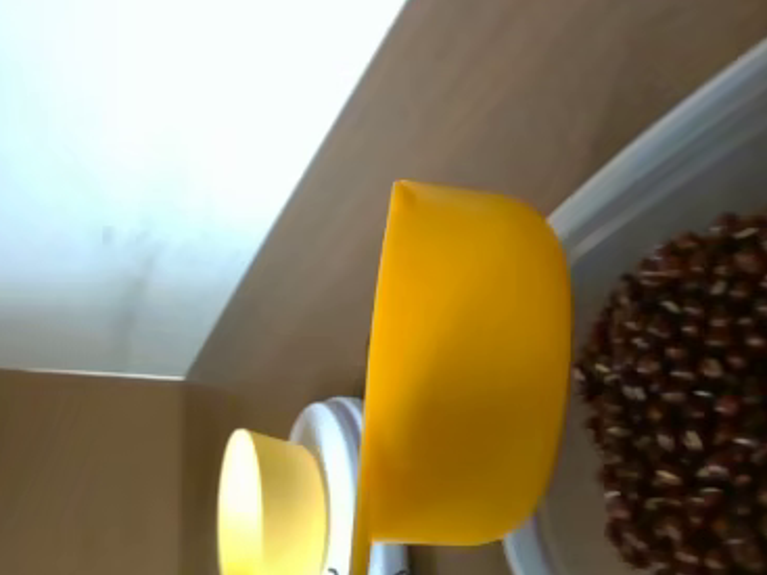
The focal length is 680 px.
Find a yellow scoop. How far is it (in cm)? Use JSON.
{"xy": [469, 331], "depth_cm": 10.2}
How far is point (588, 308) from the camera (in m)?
0.20
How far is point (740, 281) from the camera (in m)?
0.17
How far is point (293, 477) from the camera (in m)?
0.41
